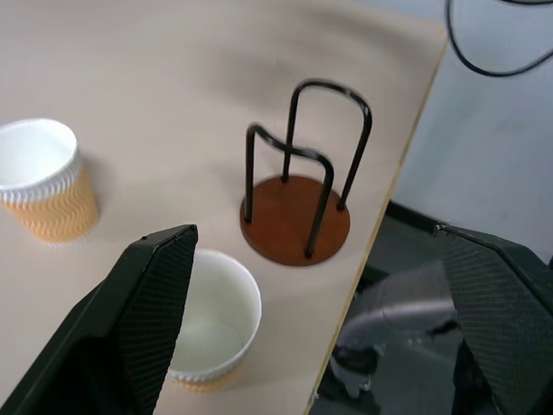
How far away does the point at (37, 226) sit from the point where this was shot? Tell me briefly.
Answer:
Close to 27.7 centimetres.
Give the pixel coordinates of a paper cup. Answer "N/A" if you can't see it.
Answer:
(214, 322)
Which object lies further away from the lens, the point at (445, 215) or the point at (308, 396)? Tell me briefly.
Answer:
Probably the point at (445, 215).
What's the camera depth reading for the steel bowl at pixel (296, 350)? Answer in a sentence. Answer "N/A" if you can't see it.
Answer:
N/A
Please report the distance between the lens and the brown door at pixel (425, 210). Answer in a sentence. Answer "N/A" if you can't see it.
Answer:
N/A
